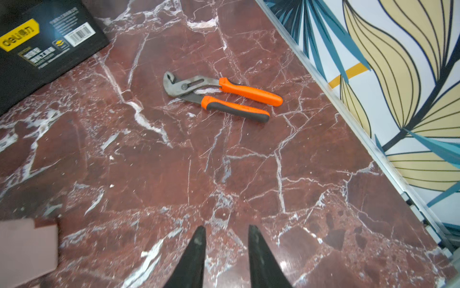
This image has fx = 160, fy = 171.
<question>Camera distance of the orange-handled pliers at (181, 89), in millimetres?</question>
<answer>About 269 mm</answer>
<question>To center the gripper on the orange-handled pliers at (181, 89), go left or right?</question>
<answer>Left</answer>
